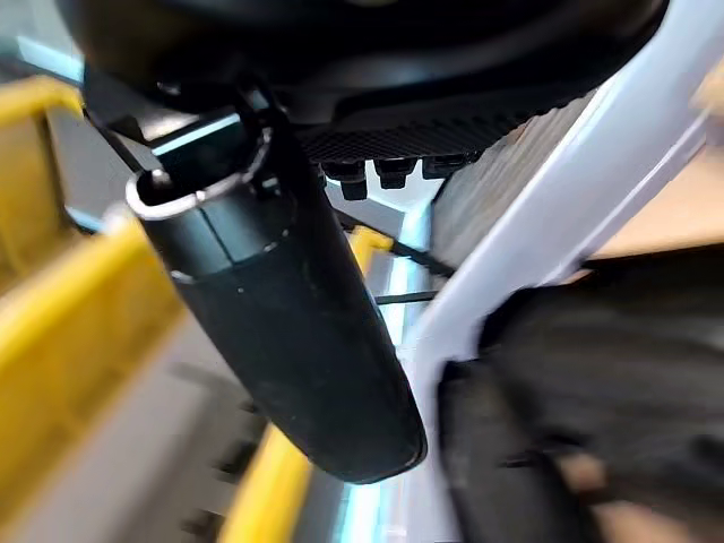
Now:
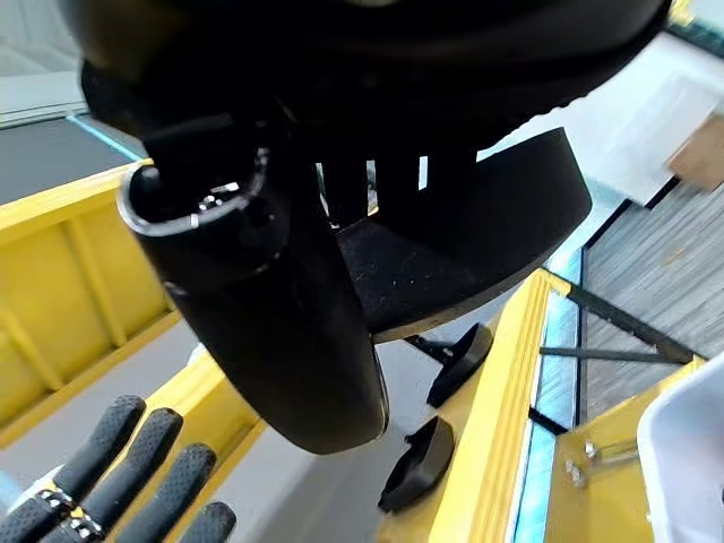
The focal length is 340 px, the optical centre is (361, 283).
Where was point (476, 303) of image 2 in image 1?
moved
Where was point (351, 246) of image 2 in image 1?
moved
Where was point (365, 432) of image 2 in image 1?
on the gripper
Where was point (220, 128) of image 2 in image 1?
on the gripper
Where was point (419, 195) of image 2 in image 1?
moved
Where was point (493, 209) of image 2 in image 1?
moved
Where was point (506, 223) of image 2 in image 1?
moved
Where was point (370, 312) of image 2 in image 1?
moved
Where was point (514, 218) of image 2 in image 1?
moved
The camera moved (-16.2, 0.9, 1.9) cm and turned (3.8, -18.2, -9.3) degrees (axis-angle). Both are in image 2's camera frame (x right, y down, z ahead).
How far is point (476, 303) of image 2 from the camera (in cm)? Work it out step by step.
Match in image 1: it moved, so can't triangulate
Depth by eye ≈ 8.3 cm
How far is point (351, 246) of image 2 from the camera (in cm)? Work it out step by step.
Match in image 1: it moved, so can't triangulate
Depth by eye ≈ 9.1 cm
